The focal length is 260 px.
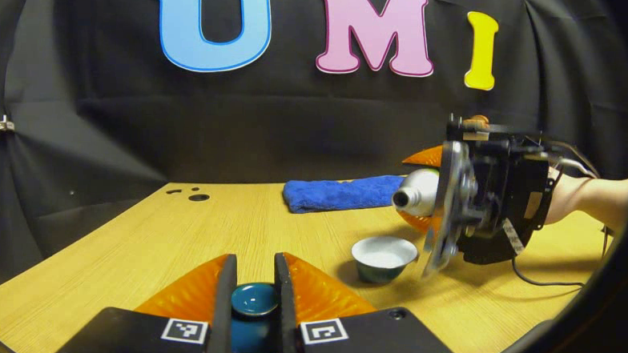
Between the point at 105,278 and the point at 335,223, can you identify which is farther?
the point at 335,223

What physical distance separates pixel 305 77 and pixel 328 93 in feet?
0.252

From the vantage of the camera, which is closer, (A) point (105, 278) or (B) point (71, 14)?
(A) point (105, 278)

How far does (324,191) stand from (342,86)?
309 mm

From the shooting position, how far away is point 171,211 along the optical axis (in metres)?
0.488

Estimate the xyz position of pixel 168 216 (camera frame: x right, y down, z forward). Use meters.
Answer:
(-0.291, 0.104, 0.461)

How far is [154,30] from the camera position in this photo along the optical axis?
446mm

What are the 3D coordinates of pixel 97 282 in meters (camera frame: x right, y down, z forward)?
(-0.250, 0.168, 0.209)

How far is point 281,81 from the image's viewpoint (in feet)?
1.944

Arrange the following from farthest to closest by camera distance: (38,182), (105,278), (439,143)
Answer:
(439,143) → (38,182) → (105,278)

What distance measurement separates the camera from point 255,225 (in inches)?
18.39

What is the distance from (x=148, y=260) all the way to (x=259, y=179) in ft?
1.447

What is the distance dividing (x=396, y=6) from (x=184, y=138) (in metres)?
0.741

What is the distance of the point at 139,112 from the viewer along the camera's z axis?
0.539 m

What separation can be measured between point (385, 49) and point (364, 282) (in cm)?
62.7

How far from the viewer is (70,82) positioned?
41.3cm

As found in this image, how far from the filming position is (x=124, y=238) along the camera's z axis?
0.335 m

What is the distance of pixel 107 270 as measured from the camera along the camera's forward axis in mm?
240

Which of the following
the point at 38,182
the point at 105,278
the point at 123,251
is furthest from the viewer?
the point at 38,182

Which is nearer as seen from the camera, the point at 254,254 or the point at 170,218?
the point at 254,254

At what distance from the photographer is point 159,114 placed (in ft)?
1.828

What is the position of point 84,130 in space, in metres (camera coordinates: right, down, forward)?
(-0.628, -0.123, 0.489)

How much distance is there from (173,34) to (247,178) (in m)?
0.483
